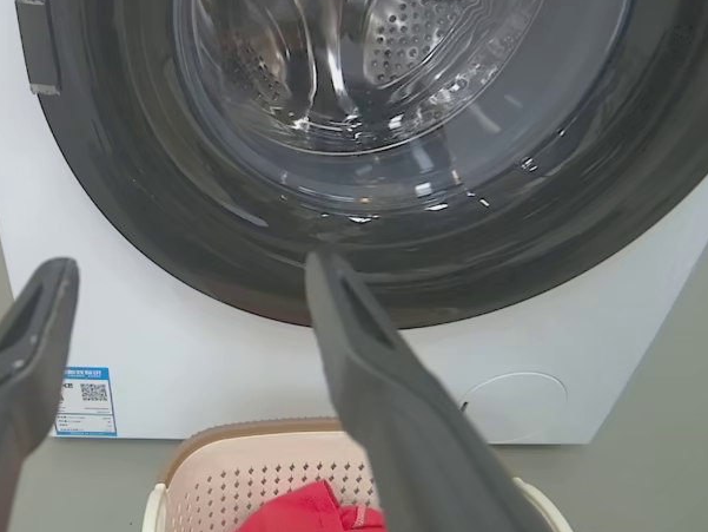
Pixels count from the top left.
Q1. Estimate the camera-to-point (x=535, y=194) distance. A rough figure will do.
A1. 48cm.

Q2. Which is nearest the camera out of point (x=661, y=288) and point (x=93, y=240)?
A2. Point (x=93, y=240).

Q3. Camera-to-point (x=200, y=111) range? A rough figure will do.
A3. 43cm.

